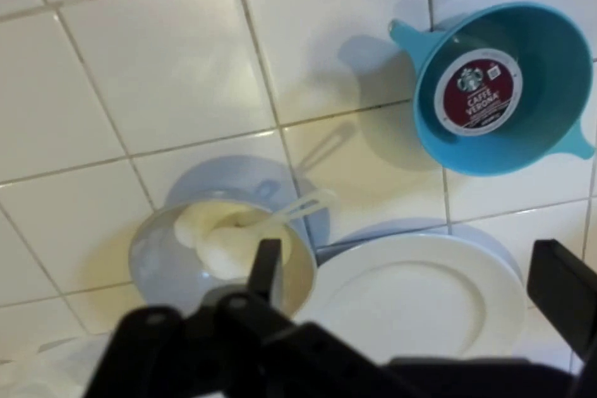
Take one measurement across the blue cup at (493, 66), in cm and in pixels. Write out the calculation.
True span ~ 9.8 cm
Edge pixels: (485, 9), (510, 173)
Apparent span = sqrt((510 - 485)**2 + (173 - 9)**2) = 166 px
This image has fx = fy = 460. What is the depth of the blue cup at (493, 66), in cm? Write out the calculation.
Distance = focal length * true span / apparent span = 460 * 9.8 / 166 = 27.2 cm
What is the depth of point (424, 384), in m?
0.09
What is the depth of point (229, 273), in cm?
36.8
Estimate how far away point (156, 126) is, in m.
0.32
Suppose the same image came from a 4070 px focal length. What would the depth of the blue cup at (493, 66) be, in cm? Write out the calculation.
Distance = focal length * true span / apparent span = 4070 * 9.8 / 166 = 240.3 cm
